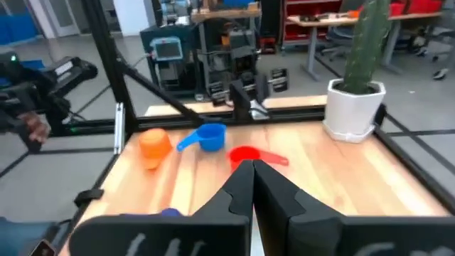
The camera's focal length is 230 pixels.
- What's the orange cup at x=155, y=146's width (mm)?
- ~76 millimetres
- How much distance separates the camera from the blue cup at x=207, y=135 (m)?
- ~0.633 metres
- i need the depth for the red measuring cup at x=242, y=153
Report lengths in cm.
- ~54.3 centimetres
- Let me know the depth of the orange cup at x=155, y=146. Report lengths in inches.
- ~23.4 inches
